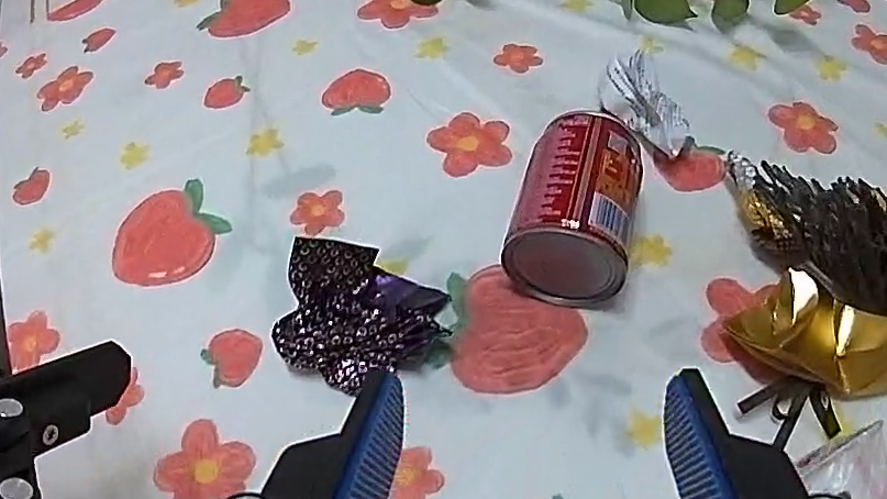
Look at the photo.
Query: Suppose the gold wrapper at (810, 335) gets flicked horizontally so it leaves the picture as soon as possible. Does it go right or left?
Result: right
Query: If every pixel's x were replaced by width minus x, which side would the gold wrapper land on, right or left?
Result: left
